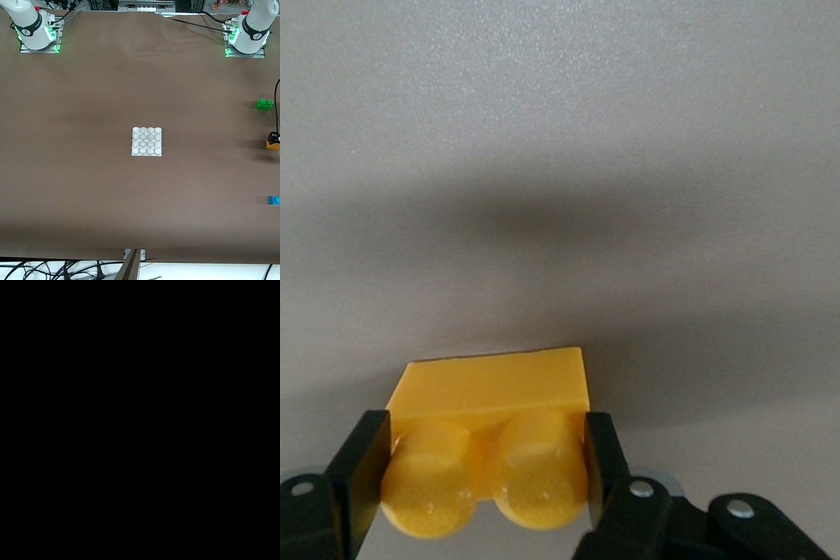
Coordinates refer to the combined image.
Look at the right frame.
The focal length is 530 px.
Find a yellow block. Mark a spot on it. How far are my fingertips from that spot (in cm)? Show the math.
Where the fingertips would meet: pixel (486, 438), depth ~ 16.4 cm
Yellow block: pixel (489, 391), depth ~ 16.4 cm
Forward = object depth - fingertip depth = 16.4 - 16.4 = 0.0 cm
Right of the fingertips ~ 0.1 cm
Down from the fingertips ~ -1.5 cm
Distance = sqrt(forward**2 + right**2 + down**2) = sqrt(0.0**2 + 0.1**2 + (-1.5)**2) = 1.5 cm
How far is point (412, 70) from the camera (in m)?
0.17
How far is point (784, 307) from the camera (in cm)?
18.2
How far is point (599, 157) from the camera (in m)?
0.17
